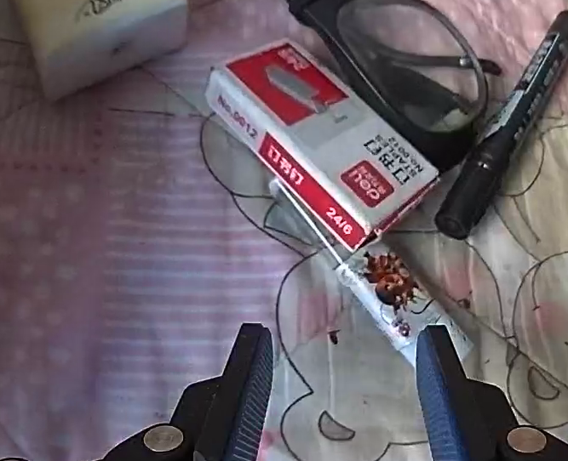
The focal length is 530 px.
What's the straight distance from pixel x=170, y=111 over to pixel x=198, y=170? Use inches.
Roughly 0.9 in.
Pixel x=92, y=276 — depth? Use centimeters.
Roughly 15.2 cm from the viewpoint.
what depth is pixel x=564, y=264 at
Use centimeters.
I'd estimate 17.3 cm.
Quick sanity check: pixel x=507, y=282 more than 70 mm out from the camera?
Yes.
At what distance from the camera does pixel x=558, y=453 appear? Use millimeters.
Roughly 70 mm.
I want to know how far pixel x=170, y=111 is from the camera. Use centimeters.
The camera is 17.2 cm from pixel x=170, y=111.
